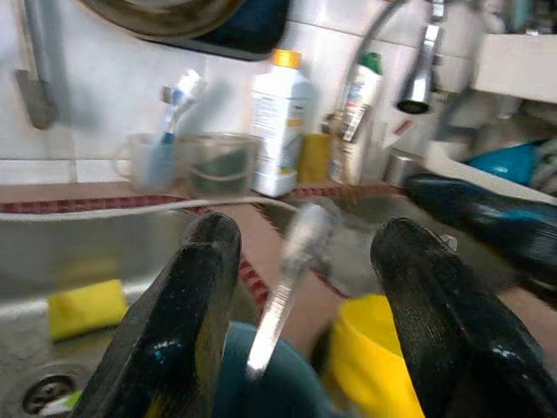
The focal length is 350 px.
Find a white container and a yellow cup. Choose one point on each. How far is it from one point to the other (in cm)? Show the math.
White container: at (281, 91), depth ~ 52.7 cm
Yellow cup: at (366, 366), depth ~ 18.7 cm
Offset across the image ~ 26.5 cm
Depth offset = 52.7 - 18.7 = 34.0 cm
Distance = sqrt(offset across the image**2 + depth offset**2) = sqrt(26.5**2 + 34.0**2) = 43.1 cm
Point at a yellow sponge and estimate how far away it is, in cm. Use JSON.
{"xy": [85, 309], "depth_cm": 47.1}
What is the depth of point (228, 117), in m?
0.598
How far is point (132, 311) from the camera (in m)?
0.065
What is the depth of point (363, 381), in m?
0.188
